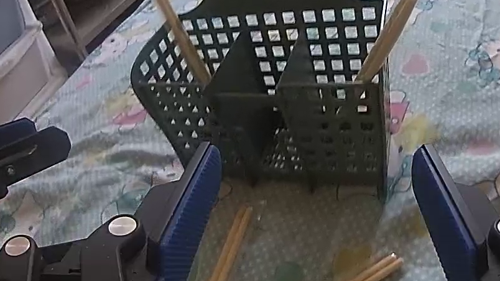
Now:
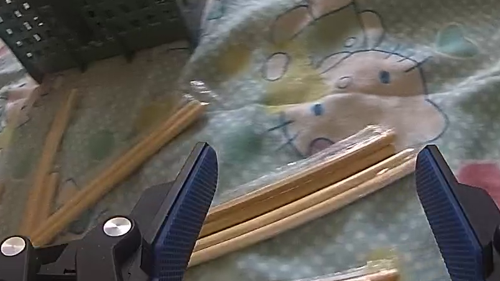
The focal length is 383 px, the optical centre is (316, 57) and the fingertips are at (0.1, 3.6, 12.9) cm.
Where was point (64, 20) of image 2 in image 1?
[251, 140]
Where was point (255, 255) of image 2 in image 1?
out of view
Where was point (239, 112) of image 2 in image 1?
[432, 272]
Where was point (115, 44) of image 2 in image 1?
[302, 175]
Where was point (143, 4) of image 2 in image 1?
[349, 154]
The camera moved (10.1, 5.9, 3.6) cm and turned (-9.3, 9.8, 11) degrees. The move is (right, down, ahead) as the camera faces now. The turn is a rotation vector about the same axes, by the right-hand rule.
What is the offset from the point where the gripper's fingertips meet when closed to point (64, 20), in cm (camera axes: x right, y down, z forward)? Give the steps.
Match in image 1: (251, 140)
Lens distortion: too large to triangulate
Depth by eye ≈ 23.5 cm
Right of the camera ≈ -18.4 cm
Down from the camera ≈ -2.7 cm
From the fingertips = (right, down, depth) - fingertips = (-18.4, -2.7, 23.5) - (0.1, 3.6, 12.9) = (-18.5, -6.3, 10.6) cm
Is that point where the fingertips would close? no
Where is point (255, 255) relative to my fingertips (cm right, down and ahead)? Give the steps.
Match in image 1: out of view, so can't triangulate
Depth by eye ≈ 14.8 cm
Right of the camera ≈ -2.6 cm
Down from the camera ≈ 8.6 cm
From the fingertips = (right, down, depth) - fingertips = (-2.6, 8.6, 14.8) - (0.1, 3.6, 12.9) = (-2.7, 5.0, 1.9) cm
Is that point where the fingertips would close? no
